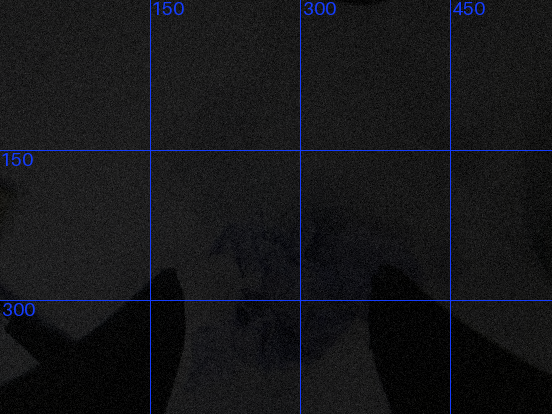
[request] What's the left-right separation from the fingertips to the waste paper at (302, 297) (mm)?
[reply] 11 to the right
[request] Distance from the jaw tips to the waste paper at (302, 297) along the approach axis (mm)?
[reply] 24
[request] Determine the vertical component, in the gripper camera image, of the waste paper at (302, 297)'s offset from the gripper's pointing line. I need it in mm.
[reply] 25 down
